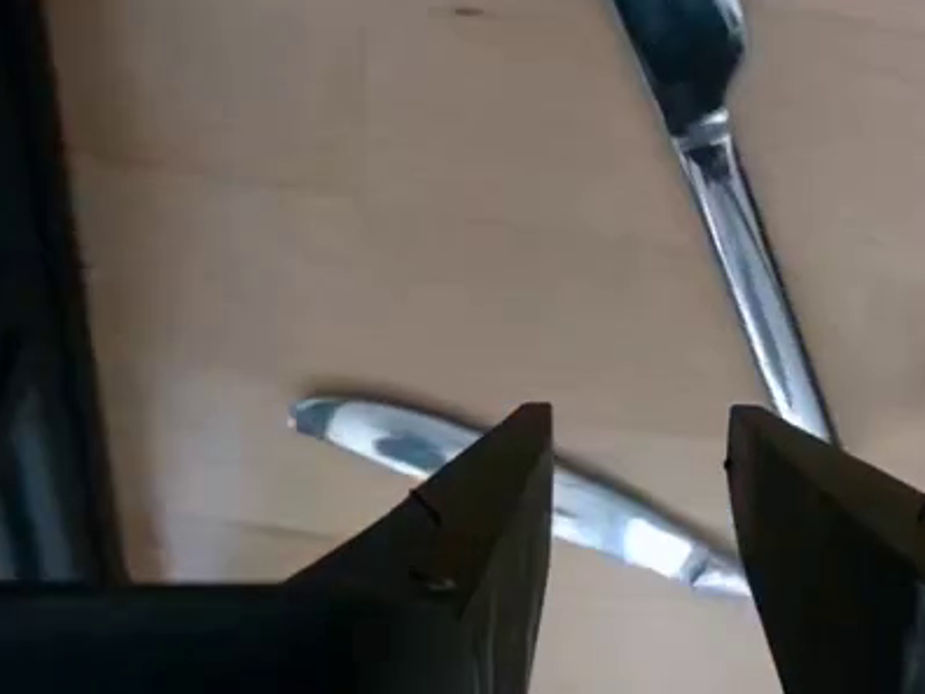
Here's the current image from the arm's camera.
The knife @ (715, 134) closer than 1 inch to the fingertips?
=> no
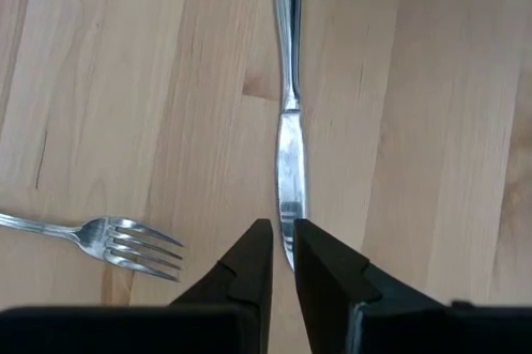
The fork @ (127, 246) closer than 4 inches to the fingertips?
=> no
